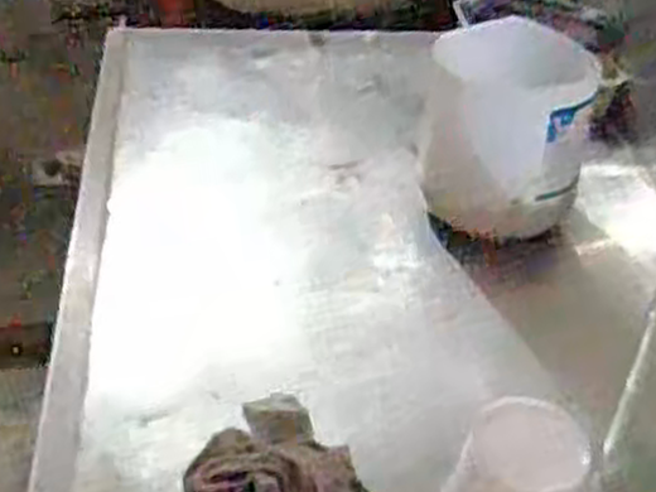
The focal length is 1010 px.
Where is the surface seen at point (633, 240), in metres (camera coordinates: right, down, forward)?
(0.347, -0.007, 1.161)

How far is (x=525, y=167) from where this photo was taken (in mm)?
922

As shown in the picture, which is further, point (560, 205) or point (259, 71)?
point (259, 71)

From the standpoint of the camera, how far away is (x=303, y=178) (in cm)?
105.9

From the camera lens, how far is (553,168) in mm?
910

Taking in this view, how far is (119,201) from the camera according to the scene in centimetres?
105.7

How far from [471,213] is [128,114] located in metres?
0.404

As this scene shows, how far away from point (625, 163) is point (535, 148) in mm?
280

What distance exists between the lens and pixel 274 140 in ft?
3.675

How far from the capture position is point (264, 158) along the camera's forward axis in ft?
3.595

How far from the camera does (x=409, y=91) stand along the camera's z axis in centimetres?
109.3

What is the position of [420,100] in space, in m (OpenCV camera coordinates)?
(0.099, -0.156, 1.076)

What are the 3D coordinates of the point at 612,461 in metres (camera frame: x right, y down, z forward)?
(0.204, 0.154, 0.743)

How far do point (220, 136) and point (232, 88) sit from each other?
74 millimetres

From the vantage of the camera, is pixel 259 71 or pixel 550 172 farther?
pixel 259 71

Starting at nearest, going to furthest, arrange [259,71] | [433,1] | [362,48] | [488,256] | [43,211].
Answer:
[43,211] → [488,256] → [259,71] → [362,48] → [433,1]

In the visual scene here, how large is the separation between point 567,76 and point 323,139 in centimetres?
30.3

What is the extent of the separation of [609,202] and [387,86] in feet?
0.927

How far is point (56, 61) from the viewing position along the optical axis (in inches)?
31.46

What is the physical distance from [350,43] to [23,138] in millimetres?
593

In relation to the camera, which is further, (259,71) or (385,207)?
(259,71)

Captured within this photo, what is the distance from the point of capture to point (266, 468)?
0.659 metres

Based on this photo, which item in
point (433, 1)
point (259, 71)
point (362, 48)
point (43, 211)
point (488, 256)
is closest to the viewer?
point (43, 211)
